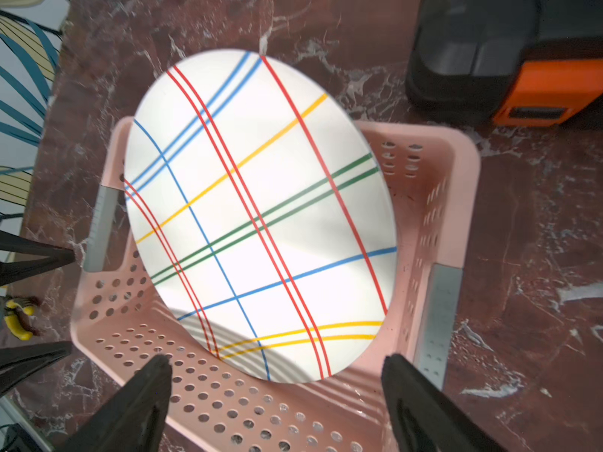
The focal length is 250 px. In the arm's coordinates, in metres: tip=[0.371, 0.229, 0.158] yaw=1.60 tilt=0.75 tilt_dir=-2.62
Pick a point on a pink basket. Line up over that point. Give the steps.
Pink basket: at (233, 411)
Where the gripper would land: (332, 322)
Error right in the image ~ -0.092 m
Error up in the image ~ -0.078 m
Image right, in the arm's axes = (cos(yaw), sin(yaw)) = (cos(1.60), sin(1.60)) = (-0.029, 1.000)
Image up, in the arm's axes = (-sin(yaw), cos(yaw)) = (-1.000, -0.029)
Move = error right * image right + error up * image up = -0.092 * (-0.029, 1.000) + (-0.078) * (-1.000, -0.029) = (0.081, -0.090) m
Goal = tip + move = (0.371, 0.229) + (0.081, -0.090) = (0.452, 0.139) m
Length of the move = sqrt(0.081**2 + (-0.090)**2) = 0.121 m
Already lined up (within 0.02 m)? 0.121 >= 0.02, so no
